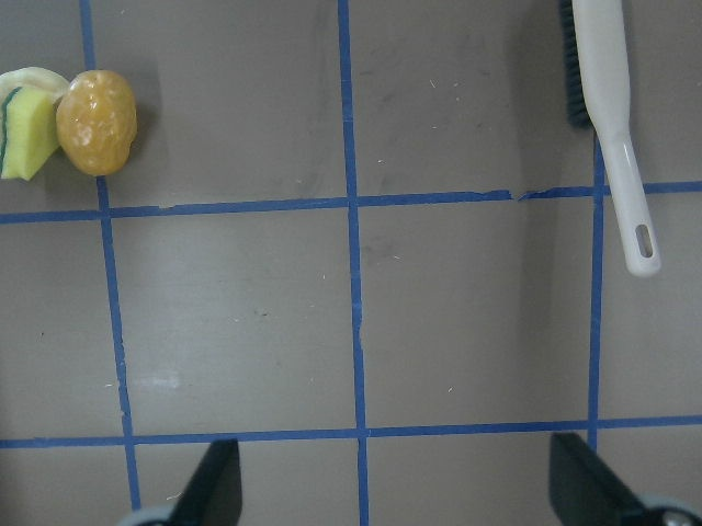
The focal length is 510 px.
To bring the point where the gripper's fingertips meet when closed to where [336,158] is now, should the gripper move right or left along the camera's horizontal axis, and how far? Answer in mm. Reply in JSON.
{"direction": "left", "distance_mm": 28}

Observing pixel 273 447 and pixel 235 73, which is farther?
pixel 273 447

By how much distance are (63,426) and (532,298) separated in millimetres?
502

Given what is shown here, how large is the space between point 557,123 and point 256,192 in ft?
0.96

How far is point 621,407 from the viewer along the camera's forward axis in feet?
1.70

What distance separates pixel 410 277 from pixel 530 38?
0.812 ft

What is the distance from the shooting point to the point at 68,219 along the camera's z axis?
1.645 ft

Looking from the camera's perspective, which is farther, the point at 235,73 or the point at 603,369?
the point at 603,369

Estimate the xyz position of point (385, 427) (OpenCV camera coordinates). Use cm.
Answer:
(3.4, 16.9, 52.6)

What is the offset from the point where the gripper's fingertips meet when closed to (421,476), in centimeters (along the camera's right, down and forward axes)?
(6.0, 16.4, 37.3)

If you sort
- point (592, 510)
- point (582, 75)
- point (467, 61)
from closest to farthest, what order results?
1. point (592, 510)
2. point (582, 75)
3. point (467, 61)

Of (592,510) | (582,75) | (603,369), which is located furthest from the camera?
(603,369)

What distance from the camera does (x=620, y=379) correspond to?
513mm

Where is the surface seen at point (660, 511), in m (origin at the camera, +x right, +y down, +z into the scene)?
(0.064, 0.052, 0.106)

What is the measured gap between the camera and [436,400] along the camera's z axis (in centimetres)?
52.1

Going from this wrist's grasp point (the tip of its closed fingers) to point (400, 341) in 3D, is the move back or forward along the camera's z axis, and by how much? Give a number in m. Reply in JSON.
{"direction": "forward", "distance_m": 0.352}

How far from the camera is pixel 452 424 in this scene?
1.721 feet

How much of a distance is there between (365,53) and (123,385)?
0.41 m

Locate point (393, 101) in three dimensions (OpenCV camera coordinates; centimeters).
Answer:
(3.8, -15.4, 47.8)

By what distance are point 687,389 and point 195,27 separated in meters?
0.60

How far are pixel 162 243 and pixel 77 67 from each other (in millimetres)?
184

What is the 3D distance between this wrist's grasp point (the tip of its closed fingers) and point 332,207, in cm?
35.4

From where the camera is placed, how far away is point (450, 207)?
0.49 metres

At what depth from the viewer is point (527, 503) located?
0.54 meters

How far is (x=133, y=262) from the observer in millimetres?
506

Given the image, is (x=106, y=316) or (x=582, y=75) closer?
(x=582, y=75)

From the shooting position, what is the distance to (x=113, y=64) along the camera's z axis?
479 millimetres
